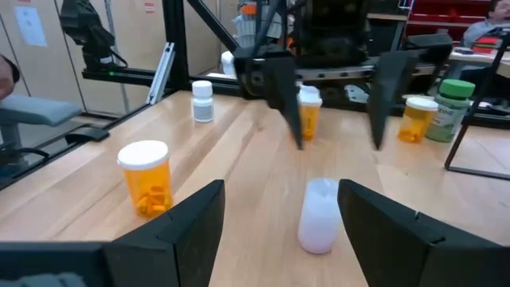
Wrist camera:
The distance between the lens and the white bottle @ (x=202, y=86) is 43.1 cm.
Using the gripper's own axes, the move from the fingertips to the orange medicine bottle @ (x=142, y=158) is 11.4 cm left, 3.6 cm down and 11.6 cm forward.
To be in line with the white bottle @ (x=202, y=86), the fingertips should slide 10.2 cm left.
